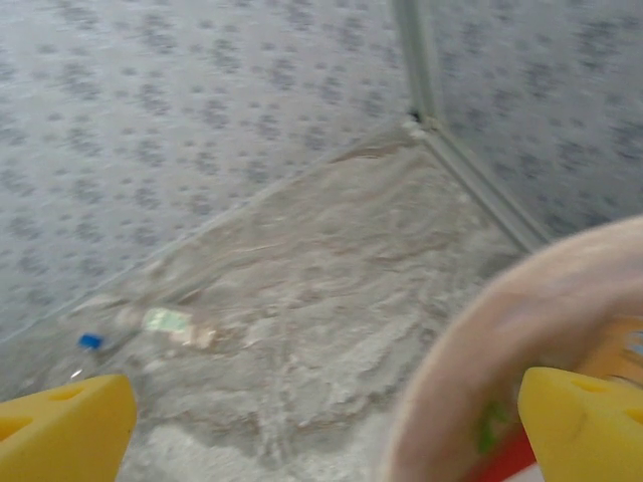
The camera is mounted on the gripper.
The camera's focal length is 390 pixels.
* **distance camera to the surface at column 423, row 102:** 67.4 cm.
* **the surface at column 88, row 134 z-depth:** 53.8 cm.
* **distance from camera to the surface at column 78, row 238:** 65.1 cm.
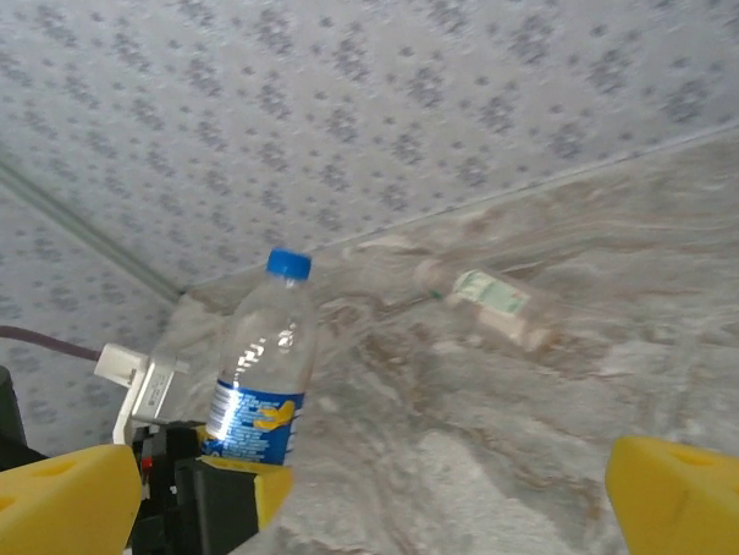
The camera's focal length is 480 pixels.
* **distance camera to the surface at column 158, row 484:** 28.5 cm.
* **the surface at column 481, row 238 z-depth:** 57.6 cm.
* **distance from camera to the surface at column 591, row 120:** 51.9 cm.
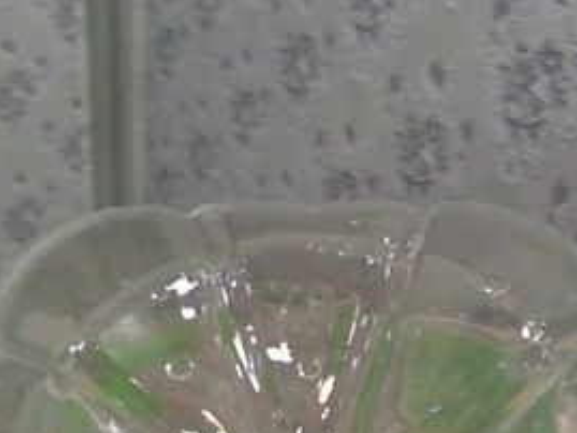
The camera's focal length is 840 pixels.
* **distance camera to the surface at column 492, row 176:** 39.8 cm.
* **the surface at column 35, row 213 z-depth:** 78.4 cm.
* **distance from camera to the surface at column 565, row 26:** 34.1 cm.
